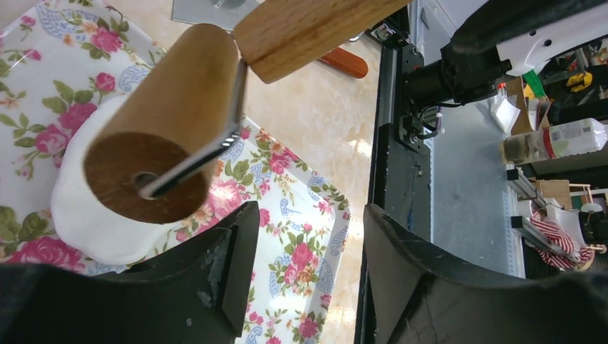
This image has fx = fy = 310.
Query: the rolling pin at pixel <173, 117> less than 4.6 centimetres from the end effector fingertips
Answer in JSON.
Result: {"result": false}
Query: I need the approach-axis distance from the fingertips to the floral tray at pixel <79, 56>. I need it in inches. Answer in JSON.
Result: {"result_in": 4.2}
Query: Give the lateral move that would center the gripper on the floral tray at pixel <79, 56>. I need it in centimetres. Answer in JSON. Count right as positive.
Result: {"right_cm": -15.1}
